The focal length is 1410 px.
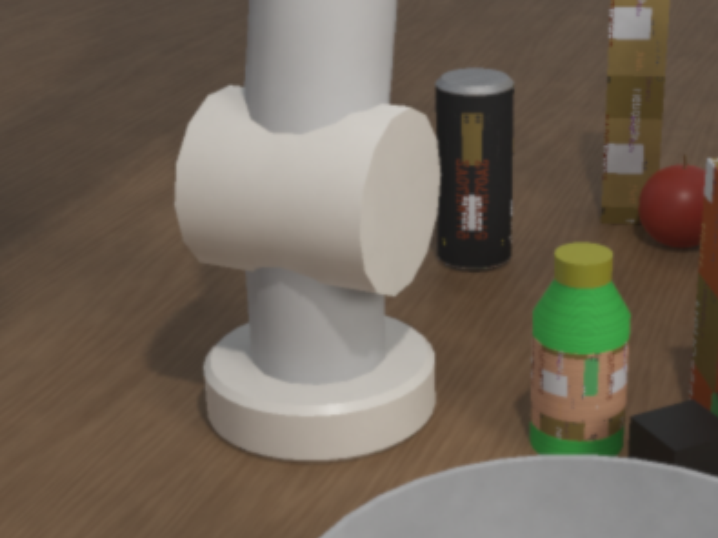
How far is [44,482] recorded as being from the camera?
75.1 centimetres

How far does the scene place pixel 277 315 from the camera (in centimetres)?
75.6

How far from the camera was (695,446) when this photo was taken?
0.684m

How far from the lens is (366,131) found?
0.709m

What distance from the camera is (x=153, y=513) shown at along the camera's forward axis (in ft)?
2.359

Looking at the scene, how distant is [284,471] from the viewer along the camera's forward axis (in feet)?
2.465

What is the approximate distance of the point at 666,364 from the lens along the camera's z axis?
2.787 ft

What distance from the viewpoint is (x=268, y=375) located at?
77.7cm
